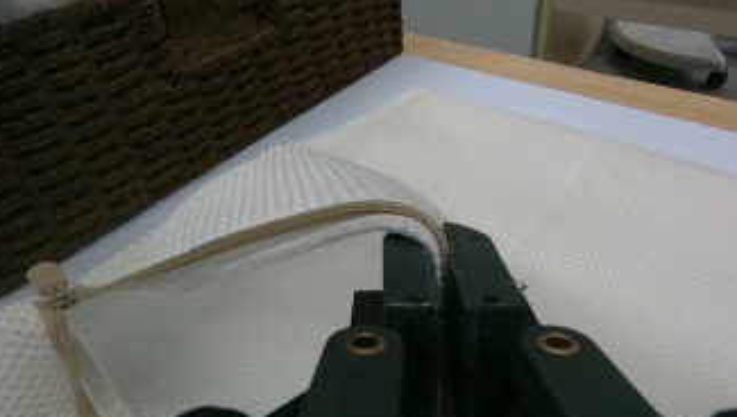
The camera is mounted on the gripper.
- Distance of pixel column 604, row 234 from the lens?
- 9.9 inches, roughly.
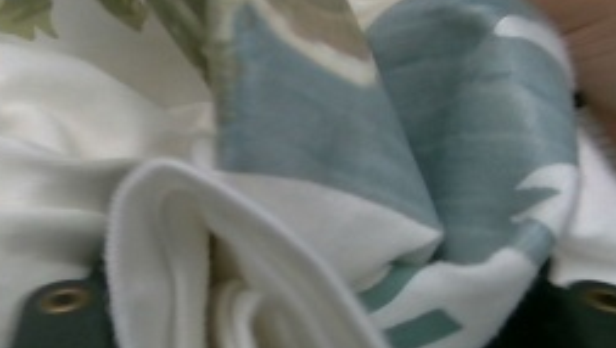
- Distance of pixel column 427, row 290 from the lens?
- 3.0 inches, roughly.
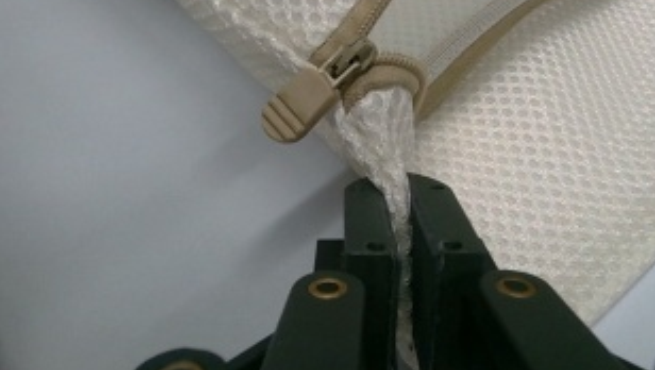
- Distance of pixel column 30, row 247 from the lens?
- 4.4 inches, roughly.
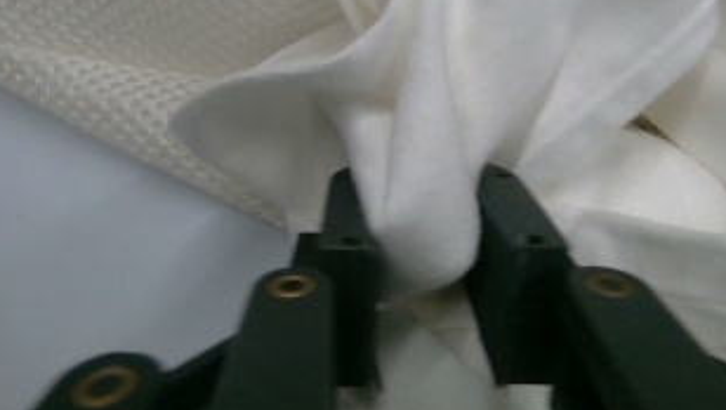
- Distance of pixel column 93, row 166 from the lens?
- 4.5 inches, roughly.
